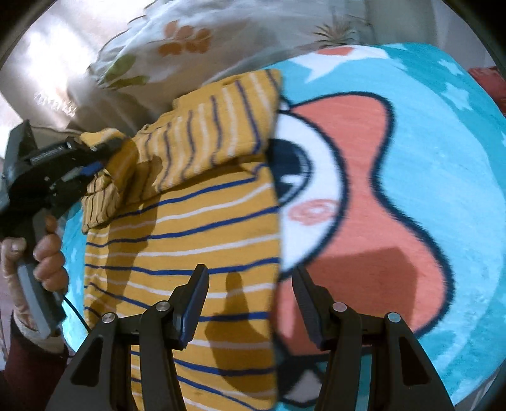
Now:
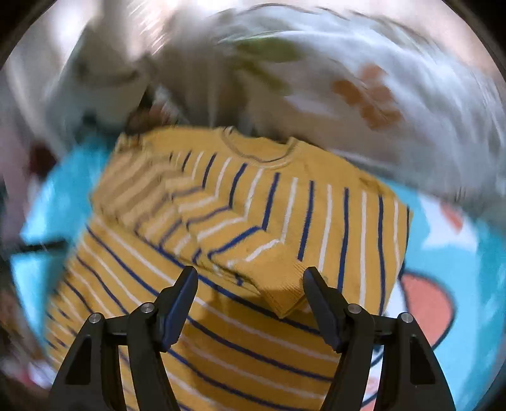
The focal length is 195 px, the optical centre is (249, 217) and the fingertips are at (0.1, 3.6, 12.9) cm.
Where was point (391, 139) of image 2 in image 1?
[220, 46]
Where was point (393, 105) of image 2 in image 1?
[196, 29]
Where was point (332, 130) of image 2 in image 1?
[188, 75]
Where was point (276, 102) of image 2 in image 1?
[149, 88]
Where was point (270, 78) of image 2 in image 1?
[134, 80]
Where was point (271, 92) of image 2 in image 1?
[141, 86]
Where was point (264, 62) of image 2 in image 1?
[123, 75]
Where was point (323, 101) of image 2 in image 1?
[165, 65]
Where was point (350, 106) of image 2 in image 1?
[179, 54]
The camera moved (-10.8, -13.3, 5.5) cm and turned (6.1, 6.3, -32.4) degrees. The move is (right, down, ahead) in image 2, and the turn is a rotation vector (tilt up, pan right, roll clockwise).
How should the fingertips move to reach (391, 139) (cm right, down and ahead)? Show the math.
In image 1: (220, 46)
Lens distortion: too large to triangulate
Depth by eye ~ 19.3 cm
Right of the camera ~ 18.8 cm
Down from the camera ~ -10.3 cm
From the fingertips = (right, down, depth) - fingertips = (18.8, -10.3, 19.3) - (0.1, 3.6, 12.9) = (18.7, -13.9, 6.4) cm
If I closed now, would that point be between the fingertips? no
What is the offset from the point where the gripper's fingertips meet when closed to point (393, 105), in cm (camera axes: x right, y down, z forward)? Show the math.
In image 1: (196, 29)
Lens distortion: too large to triangulate
Depth by eye ~ 15.2 cm
Right of the camera ~ 16.8 cm
Down from the camera ~ -13.2 cm
From the fingertips = (right, down, depth) - fingertips = (16.8, -13.2, 15.2) - (0.1, 3.6, 12.9) = (16.7, -16.8, 2.3) cm
If I closed now, would that point be between the fingertips? no
